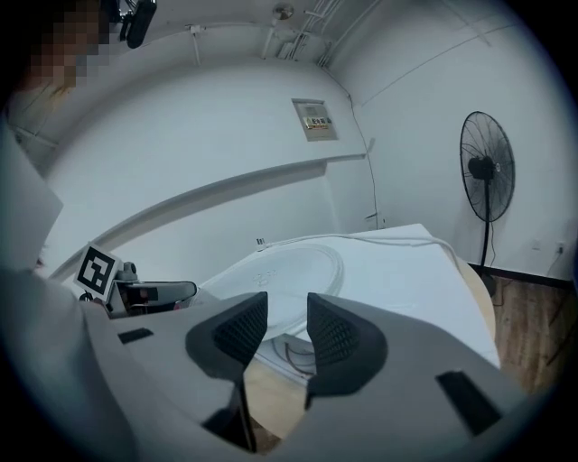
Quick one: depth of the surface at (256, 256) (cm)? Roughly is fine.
Roughly 37 cm.

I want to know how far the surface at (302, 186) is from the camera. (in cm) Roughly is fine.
Approximately 136 cm.

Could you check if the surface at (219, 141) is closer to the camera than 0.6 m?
No

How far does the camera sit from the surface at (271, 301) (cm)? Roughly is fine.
16 cm or so.

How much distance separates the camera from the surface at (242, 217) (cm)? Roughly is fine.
The depth is 117 cm.

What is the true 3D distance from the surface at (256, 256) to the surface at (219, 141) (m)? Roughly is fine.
I'd say 1.09 m.

